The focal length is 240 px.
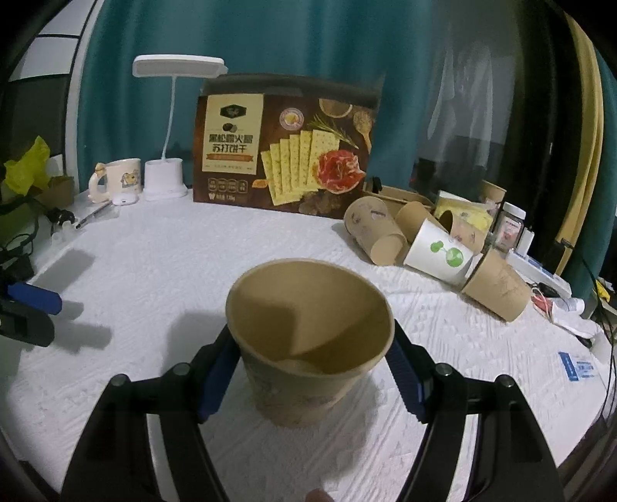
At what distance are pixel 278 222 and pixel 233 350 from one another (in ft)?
1.026

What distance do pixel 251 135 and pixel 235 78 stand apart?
118 millimetres

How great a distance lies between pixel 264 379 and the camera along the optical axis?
84 mm

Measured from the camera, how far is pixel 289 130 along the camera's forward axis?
0.363 meters

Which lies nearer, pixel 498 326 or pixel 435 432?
pixel 435 432

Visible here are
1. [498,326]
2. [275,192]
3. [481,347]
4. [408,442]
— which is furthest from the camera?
[275,192]

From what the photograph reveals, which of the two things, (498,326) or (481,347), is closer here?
(481,347)

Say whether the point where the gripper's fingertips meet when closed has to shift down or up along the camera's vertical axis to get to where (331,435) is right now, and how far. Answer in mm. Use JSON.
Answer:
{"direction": "down", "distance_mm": 73}

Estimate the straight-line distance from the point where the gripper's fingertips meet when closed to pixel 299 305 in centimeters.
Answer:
1.5

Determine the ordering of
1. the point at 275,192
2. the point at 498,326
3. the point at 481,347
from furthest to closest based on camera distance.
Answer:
the point at 275,192 → the point at 498,326 → the point at 481,347

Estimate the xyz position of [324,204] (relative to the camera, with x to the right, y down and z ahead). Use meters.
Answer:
(0.022, -0.099, 0.430)

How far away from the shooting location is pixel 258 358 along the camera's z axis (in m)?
0.076

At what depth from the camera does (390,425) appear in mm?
124

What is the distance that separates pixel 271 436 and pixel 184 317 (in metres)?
0.124

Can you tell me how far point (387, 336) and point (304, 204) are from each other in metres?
0.367

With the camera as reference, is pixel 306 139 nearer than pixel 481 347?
No

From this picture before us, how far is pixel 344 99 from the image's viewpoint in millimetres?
334

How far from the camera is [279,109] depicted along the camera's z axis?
344mm

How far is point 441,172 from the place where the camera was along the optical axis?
0.968 metres

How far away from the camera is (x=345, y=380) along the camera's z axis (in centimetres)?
7.6

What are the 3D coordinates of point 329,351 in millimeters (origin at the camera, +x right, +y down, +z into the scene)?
(11, 58, 141)

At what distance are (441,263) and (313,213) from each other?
0.251 metres

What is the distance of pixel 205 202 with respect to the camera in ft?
1.409

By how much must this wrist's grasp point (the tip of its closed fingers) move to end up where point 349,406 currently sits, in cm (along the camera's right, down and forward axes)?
(2.4, 6.3, 0.8)

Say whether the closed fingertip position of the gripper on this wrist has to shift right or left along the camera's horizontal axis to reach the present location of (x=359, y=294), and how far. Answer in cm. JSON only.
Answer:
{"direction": "right", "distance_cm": 2.3}

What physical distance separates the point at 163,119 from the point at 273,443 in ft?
2.103

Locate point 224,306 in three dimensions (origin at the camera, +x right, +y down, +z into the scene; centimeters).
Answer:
(-8.0, 4.4, 20.3)
